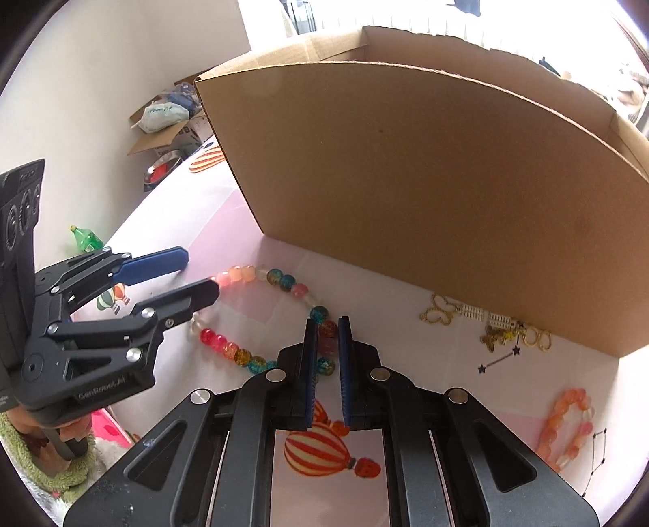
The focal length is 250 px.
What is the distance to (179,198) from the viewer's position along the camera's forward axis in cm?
19.9

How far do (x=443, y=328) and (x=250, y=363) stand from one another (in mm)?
102

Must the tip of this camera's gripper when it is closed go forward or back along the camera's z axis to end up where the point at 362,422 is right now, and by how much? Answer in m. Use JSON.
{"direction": "back", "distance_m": 0.067}

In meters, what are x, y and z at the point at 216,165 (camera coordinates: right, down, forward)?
(-0.118, -0.100, 0.216)

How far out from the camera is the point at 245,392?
0.064 m

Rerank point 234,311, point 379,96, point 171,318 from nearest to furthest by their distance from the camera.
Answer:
point 379,96 → point 171,318 → point 234,311

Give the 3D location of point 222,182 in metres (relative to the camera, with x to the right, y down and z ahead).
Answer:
(-0.099, -0.074, 0.200)

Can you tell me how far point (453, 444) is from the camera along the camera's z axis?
46 millimetres

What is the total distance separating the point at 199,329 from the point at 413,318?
12.5 cm

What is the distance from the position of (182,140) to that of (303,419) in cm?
100.5

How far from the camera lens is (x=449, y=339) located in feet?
0.376

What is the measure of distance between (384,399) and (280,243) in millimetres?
116

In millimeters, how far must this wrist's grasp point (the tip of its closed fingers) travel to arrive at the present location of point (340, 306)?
14

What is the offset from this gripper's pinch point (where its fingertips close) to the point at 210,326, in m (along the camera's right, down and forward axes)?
(-0.075, 0.001, 0.004)

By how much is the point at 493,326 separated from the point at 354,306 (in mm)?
79

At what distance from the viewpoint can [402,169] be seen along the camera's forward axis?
8.0 cm

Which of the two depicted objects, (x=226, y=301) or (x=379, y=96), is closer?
(x=379, y=96)

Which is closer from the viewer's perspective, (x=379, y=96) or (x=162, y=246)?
(x=379, y=96)

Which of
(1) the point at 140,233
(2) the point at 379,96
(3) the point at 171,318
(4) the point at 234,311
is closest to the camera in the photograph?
(2) the point at 379,96

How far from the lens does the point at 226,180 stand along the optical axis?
20.1 cm

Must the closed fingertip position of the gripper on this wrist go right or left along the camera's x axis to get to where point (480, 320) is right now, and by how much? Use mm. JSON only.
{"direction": "right", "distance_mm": 79}

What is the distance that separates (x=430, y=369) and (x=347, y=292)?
0.060 m

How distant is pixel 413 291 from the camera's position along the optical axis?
0.132 m

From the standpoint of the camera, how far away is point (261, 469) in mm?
39

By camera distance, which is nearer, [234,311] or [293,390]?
[293,390]

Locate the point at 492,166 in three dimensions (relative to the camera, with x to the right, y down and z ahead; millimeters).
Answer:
(48, -30, 60)

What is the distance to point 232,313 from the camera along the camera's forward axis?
0.137 metres
